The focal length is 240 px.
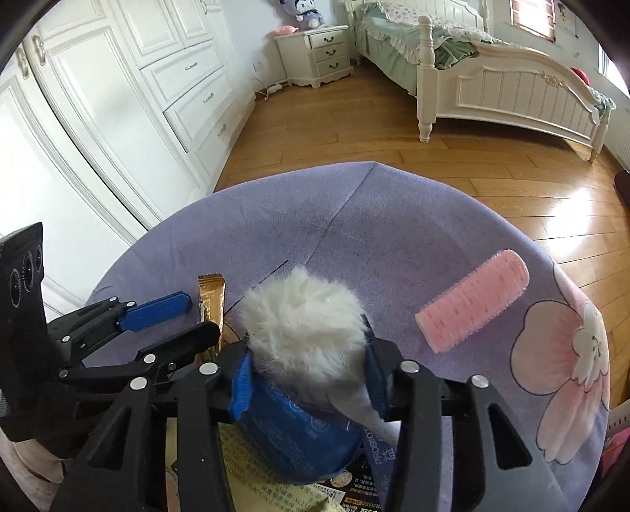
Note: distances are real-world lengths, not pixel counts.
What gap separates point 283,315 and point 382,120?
59.38 inches

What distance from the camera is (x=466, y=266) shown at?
13.2 centimetres

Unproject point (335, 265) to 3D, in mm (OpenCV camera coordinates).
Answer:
(17, 1, 163)

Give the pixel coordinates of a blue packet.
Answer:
[291,433]

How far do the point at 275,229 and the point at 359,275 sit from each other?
0.08 meters

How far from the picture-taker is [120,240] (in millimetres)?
564

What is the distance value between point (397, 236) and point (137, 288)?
0.759ft

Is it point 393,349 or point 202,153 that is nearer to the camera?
point 393,349

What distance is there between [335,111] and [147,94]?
1206 millimetres

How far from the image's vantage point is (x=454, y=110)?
0.89 metres

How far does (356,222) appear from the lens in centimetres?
17.1

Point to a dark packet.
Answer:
(378,453)

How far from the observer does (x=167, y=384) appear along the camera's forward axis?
7.1 centimetres

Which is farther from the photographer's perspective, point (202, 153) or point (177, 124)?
point (202, 153)

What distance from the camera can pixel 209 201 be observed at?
22.1cm

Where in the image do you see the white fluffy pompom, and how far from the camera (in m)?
(303, 315), 0.103 m

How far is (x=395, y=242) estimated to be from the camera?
0.512 ft

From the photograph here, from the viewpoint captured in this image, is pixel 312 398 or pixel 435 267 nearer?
pixel 312 398

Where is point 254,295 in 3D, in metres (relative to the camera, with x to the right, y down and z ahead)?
(-0.026, 0.015, 0.113)

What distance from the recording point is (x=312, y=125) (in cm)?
135.2
